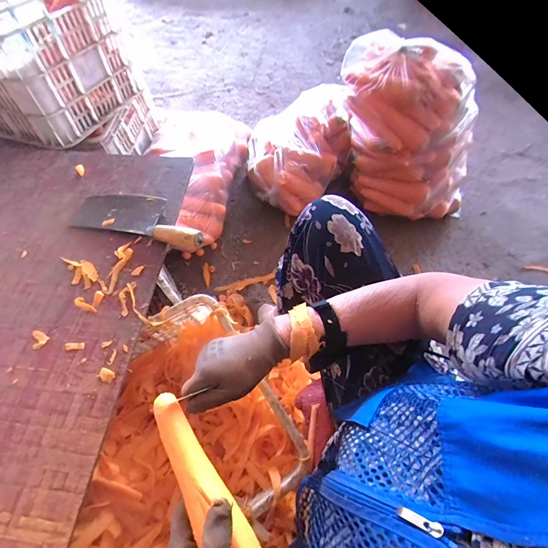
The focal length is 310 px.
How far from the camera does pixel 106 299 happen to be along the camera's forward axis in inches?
19.79

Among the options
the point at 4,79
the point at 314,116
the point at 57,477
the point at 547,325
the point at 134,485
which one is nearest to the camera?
the point at 547,325

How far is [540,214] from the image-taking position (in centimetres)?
95.1

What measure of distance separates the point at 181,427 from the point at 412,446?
0.229m

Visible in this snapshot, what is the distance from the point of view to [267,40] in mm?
1451

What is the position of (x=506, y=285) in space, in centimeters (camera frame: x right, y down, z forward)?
(23.0, 1.1, 30.3)

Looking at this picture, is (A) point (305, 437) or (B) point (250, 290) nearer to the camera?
(A) point (305, 437)

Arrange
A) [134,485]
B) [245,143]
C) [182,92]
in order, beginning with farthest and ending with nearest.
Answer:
1. [182,92]
2. [245,143]
3. [134,485]

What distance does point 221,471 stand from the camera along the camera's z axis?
1.786 ft

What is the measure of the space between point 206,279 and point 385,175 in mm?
584

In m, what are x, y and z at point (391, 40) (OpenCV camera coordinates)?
(0.267, -0.531, 0.699)

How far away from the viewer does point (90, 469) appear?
398 mm

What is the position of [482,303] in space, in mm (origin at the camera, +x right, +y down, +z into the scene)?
(201, 29, 295)

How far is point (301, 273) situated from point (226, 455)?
347 mm

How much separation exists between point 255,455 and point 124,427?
0.831ft

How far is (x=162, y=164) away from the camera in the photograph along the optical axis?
62.8 cm

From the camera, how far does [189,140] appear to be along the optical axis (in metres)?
0.893

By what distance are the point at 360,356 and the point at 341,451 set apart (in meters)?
0.147

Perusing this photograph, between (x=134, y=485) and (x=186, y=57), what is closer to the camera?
(x=134, y=485)

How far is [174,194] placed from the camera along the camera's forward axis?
23.55 inches

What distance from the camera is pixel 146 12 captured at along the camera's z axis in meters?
1.553

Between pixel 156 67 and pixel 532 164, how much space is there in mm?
1525

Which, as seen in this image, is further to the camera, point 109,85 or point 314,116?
point 314,116
